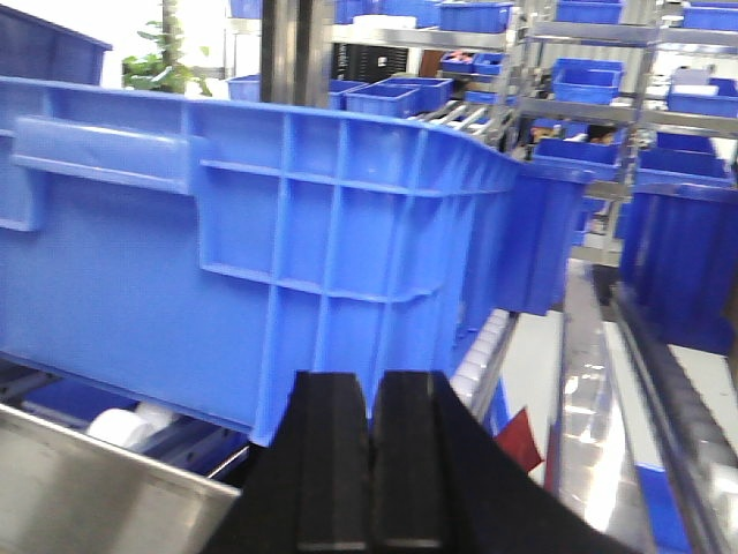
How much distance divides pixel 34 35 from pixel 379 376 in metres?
1.12

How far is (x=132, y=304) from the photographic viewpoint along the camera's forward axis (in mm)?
307

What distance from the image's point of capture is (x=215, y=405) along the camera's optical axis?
31.0cm

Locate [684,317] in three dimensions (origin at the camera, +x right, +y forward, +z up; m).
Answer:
(0.345, 0.632, -0.064)

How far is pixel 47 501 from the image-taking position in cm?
25.6

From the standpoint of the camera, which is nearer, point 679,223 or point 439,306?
point 439,306

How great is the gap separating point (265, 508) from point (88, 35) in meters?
1.08

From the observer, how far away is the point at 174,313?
30.2 centimetres

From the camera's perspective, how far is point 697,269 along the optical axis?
0.62 meters

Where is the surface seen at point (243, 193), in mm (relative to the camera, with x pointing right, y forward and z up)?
(-60, 275, 32)

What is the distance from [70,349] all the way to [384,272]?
0.621 ft

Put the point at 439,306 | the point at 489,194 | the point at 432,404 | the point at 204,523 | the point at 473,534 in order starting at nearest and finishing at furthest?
the point at 473,534 → the point at 432,404 → the point at 204,523 → the point at 439,306 → the point at 489,194

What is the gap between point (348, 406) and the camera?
0.10 meters

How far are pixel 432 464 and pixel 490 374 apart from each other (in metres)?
0.46

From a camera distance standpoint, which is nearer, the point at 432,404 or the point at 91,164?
the point at 432,404

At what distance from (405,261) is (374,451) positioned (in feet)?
0.63

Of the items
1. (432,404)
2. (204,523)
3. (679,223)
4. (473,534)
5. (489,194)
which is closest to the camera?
(473,534)

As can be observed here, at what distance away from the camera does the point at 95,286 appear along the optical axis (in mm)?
310

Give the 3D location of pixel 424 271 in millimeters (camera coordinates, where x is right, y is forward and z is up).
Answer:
(30, 305, -7)

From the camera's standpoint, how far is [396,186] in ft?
0.85

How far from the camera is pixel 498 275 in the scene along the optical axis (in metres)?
0.66

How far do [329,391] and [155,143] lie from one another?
0.634ft
